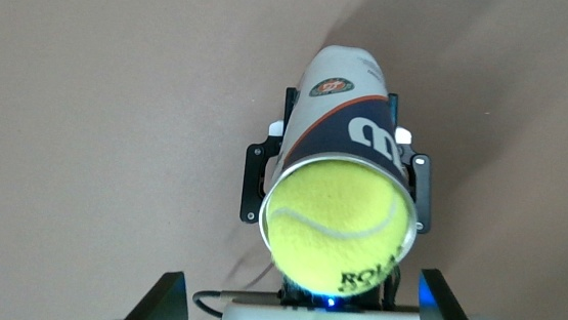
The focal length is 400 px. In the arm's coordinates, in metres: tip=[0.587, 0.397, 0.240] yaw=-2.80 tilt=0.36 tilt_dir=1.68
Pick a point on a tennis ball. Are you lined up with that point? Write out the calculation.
Tennis ball: at (338, 239)
Spot straight below the gripper: (306, 263)
Offset right in the image ≈ 0.014 m
Offset up in the image ≈ 0.011 m
Image right, in the arm's axes = (cos(yaw), sin(yaw)) = (cos(-2.80), sin(-2.80)) = (-0.942, -0.335)
Image up, in the arm's axes = (-sin(yaw), cos(yaw)) = (0.335, -0.942)
Move = offset right × image right + offset up × image up = 0.014 × (-0.942, -0.335) + 0.011 × (0.335, -0.942) = (-0.010, -0.015) m
Target = tip + move = (0.587, 0.397) + (-0.010, -0.015) = (0.577, 0.382) m
Distance to move = √((-0.010)² + (-0.015)²) = 0.018 m
Lined up (within 0.02 m)? 0.018 < 0.02, so yes
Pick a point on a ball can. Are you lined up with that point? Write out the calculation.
Ball can: at (344, 122)
Spot straight below the gripper: (306, 263)
Offset right in the image ≈ 0.015 m
Offset up in the image ≈ 0.041 m
Image right, in the arm's axes = (cos(yaw), sin(yaw)) = (cos(-2.80), sin(-2.80)) = (-0.942, -0.335)
Image up, in the arm's axes = (-sin(yaw), cos(yaw)) = (0.335, -0.942)
Move = offset right × image right + offset up × image up = 0.015 × (-0.942, -0.335) + 0.041 × (0.335, -0.942) = (0.000, -0.044) m
Target = tip + move = (0.587, 0.397) + (0.000, -0.044) = (0.587, 0.353) m
Distance to move = √(0.000² + (-0.044)²) = 0.044 m
Lined up (within 0.02 m)? 0.044 ≥ 0.02, so no
